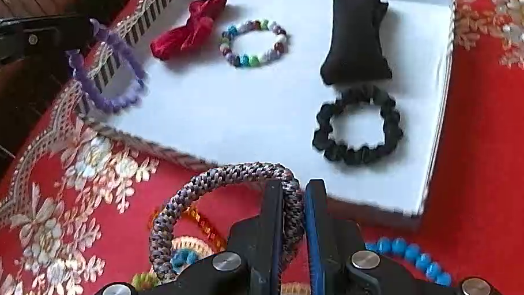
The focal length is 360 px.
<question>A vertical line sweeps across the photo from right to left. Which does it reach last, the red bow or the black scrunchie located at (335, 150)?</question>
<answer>The red bow.</answer>
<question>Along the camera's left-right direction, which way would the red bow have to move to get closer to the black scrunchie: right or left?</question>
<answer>Right.</answer>
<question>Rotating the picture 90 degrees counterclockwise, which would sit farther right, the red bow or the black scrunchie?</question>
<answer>The black scrunchie.</answer>
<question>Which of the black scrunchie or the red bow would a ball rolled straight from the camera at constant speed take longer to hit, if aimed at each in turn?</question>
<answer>The red bow.</answer>
